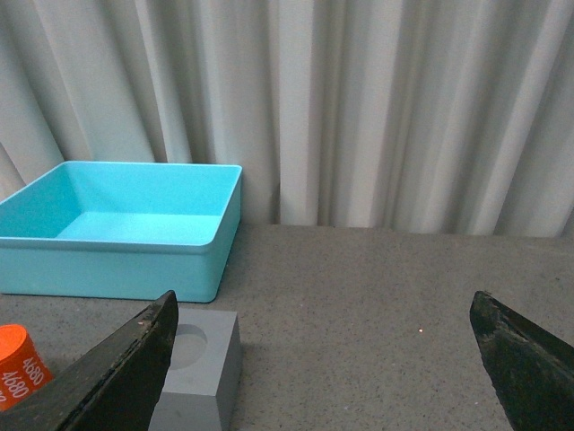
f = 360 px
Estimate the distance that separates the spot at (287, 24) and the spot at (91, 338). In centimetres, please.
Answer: Close to 47.4 cm.
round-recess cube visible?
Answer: yes
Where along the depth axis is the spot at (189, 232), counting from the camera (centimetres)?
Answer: 61.6 cm or so.
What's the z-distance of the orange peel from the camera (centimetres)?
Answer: I can't spot any orange peel.
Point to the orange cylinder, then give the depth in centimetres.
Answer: (20, 364), 31.5 cm
